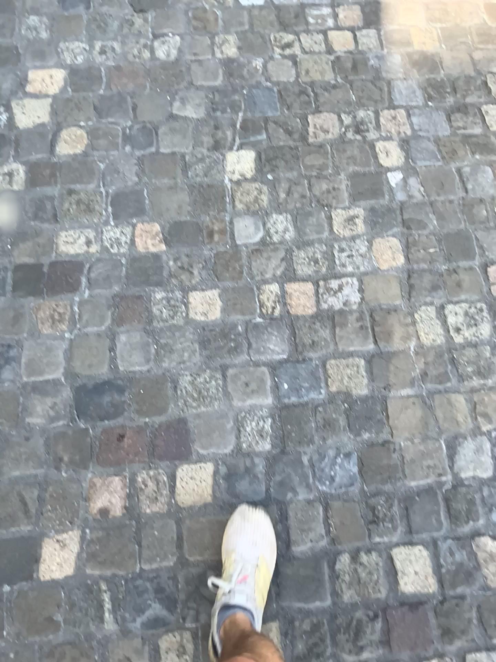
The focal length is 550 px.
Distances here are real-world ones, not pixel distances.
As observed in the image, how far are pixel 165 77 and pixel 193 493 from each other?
1160 mm

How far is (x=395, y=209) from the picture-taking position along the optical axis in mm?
1478

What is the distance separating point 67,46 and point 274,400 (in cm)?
120

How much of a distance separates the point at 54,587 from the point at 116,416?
36 centimetres

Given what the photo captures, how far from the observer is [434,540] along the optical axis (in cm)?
118

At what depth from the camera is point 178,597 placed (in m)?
1.11

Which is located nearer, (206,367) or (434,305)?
(206,367)

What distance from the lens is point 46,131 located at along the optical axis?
1.50 meters

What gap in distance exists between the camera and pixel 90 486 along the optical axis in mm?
1182

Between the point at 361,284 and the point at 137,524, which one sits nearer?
the point at 137,524

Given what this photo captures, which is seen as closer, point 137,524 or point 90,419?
point 137,524

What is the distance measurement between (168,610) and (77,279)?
77 centimetres

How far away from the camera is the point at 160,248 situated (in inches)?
55.0

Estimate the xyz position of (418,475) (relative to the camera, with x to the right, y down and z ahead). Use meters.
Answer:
(0.38, 0.33, 1.23)

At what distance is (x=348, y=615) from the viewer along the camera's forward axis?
3.66ft

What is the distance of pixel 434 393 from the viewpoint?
1.30 metres

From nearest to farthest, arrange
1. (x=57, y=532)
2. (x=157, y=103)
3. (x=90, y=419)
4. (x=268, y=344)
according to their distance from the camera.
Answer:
1. (x=57, y=532)
2. (x=90, y=419)
3. (x=268, y=344)
4. (x=157, y=103)

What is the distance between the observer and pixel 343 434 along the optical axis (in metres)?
1.25

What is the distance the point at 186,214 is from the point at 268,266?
259 millimetres

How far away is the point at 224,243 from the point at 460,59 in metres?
0.97

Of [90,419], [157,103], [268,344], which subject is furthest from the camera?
[157,103]

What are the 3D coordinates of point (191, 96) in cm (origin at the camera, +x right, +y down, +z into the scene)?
(-17, -67, 157)

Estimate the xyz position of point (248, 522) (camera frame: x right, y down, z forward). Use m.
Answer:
(0.00, 0.40, 1.13)
